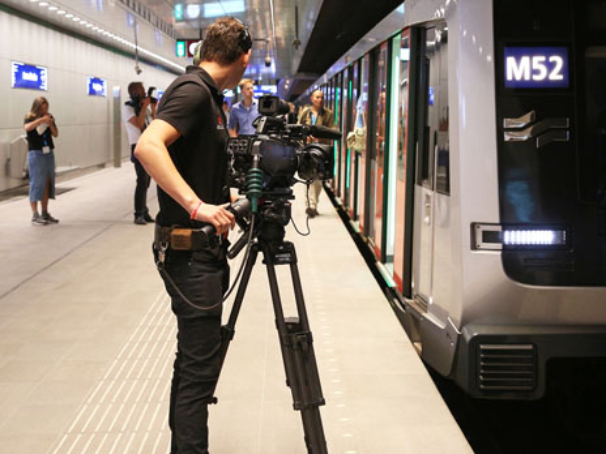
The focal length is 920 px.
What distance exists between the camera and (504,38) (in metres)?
4.50

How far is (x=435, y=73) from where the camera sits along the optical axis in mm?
5112

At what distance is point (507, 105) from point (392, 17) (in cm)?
274

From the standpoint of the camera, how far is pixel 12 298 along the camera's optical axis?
7876 millimetres

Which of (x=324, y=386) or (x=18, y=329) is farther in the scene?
(x=18, y=329)

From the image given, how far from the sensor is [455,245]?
15.1 feet

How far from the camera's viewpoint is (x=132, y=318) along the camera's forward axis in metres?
7.08

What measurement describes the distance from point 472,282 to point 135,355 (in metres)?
2.49

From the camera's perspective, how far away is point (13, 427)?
465cm

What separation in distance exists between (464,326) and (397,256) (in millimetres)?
2181

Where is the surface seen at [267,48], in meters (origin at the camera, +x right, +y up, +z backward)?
(-1.25, 6.23, -31.97)

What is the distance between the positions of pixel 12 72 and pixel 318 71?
99.0 feet

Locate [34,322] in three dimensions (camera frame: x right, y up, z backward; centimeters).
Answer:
(-195, -69, -697)

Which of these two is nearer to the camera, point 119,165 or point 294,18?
point 294,18

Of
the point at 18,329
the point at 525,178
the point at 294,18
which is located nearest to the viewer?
the point at 525,178

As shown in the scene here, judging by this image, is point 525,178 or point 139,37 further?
point 139,37

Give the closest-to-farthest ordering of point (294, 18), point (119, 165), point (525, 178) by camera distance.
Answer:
point (525, 178) < point (294, 18) < point (119, 165)

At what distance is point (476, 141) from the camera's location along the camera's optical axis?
4.49 metres

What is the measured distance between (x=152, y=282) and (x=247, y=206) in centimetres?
550

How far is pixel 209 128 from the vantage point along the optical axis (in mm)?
3203

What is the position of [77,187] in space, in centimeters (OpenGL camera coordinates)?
(-475, 87, -1995)

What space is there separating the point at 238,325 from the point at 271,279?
10.8ft

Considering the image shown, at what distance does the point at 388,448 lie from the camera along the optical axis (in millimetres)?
4164
